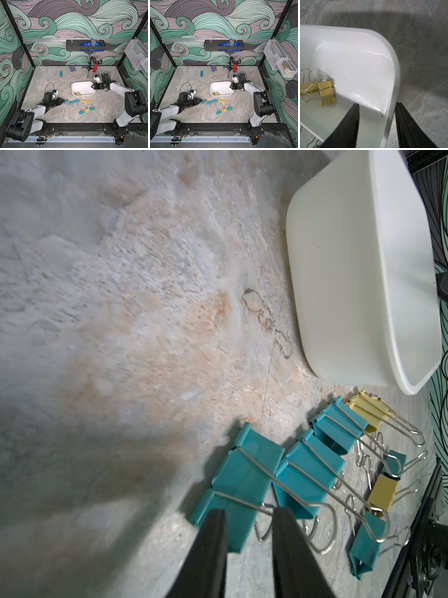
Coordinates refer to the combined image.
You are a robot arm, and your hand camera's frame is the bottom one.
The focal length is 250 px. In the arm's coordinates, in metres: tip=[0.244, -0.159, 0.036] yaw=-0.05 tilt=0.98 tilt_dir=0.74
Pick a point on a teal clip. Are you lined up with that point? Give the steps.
Teal clip: pixel (245, 480)
Spot straight below the gripper: (206, 504)
Gap right in the image ≈ 0.016 m
Gap up in the image ≈ 0.009 m
Image right, in the arm's axes = (cos(yaw), sin(yaw)) = (cos(-0.05), sin(-0.05)) = (0.999, -0.050)
Image up, in the arm's axes = (-sin(yaw), cos(yaw)) = (0.050, 0.999)
Move = gap right × image right + gap up × image up = 0.016 × (0.999, -0.050) + 0.009 × (0.050, 0.999) = (0.016, 0.008) m
New position = tip + move = (0.244, -0.159) + (0.016, 0.008) = (0.260, -0.151) m
Distance to move = √(0.016² + 0.008²) = 0.018 m
Lined up (within 0.02 m)? 0.018 < 0.02, so yes
